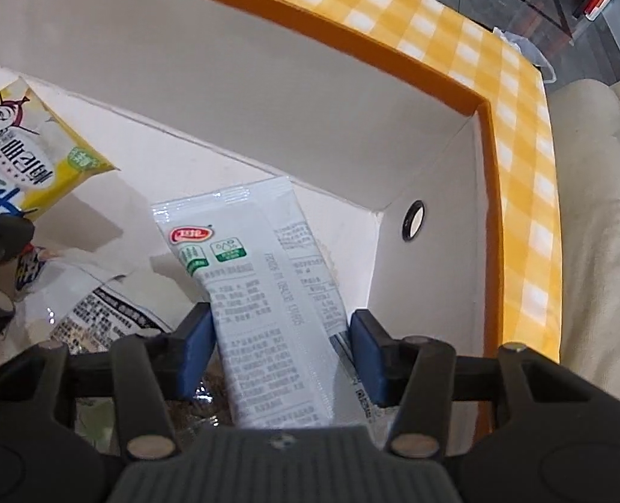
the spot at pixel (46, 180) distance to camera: 142 millimetres.
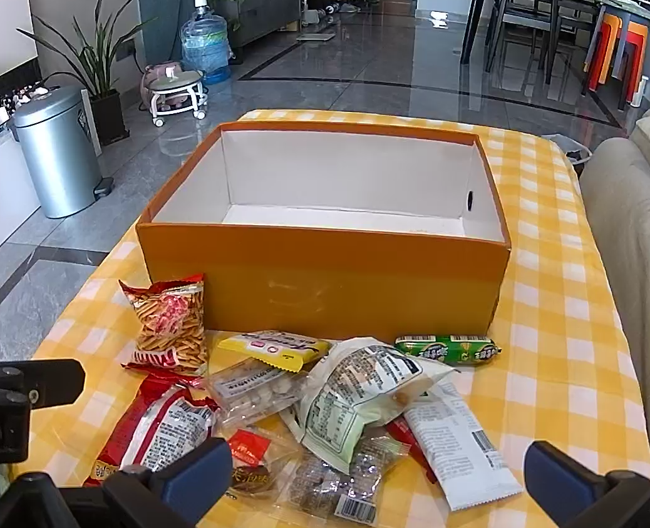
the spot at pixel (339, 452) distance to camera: 268 millimetres.
